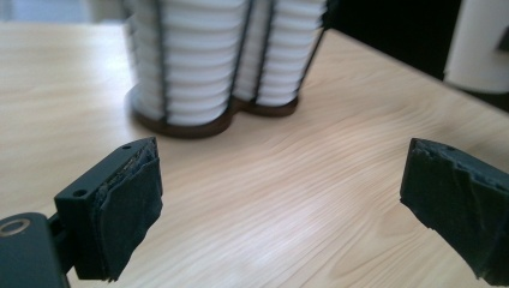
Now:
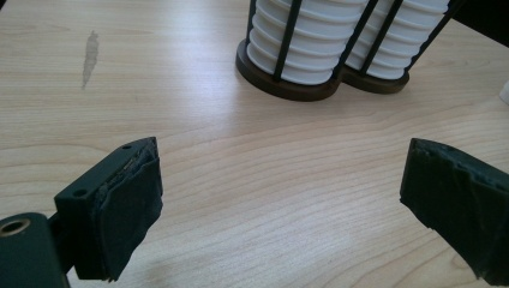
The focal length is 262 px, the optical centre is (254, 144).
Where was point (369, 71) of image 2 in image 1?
[258, 101]
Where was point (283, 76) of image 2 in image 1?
[170, 122]
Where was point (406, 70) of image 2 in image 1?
[296, 93]
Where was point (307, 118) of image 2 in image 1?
[202, 156]
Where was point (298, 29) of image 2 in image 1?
[172, 77]
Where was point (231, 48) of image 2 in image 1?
[124, 95]
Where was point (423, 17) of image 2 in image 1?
[292, 50]
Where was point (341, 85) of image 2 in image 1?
[238, 115]
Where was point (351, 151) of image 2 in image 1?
[243, 183]
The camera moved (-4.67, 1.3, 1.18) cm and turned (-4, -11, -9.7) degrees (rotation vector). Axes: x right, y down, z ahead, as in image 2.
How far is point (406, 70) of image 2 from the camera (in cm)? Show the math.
Match in image 1: (296, 93)
Lens distortion: small
Without the rotation = (296, 93) rotated by (4, 11, 9.7) degrees = (361, 83)
Disparity in x = 361 − 406 = -45 px
Pixels from centre = 361 − 254 = 107 px
Depth = (focal length × move right − pixels from centre × move ahead) ÷ disparity = (262 × (-4.67) − 107 × 1.18) ÷ (-45) = (-1223.54 − 126.26) ÷ (-45) = -1349.8 ÷ (-45) = 30.0 cm
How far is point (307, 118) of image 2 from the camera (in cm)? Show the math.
Match in image 1: (202, 156)
Lens distortion: small
Without the rotation = (202, 156) rotated by (4, 11, 9.7) degrees = (253, 133)
Disparity in x = 253 − 307 = -54 px
Pixels from centre = 253 − 254 = -1 px
Depth = (focal length × move right − pixels from centre × move ahead) ÷ disparity = (262 × (-4.67) − (-1) × 1.18) ÷ (-54) = (-1223.54 − (-1.18)) ÷ (-54) = -1222.36 ÷ (-54) = 22.6 cm
